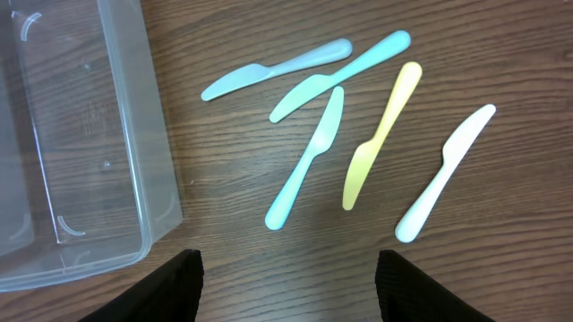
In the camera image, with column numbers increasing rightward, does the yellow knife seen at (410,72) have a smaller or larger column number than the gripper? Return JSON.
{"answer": "larger"}

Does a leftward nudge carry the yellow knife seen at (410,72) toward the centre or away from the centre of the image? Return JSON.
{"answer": "toward the centre"}

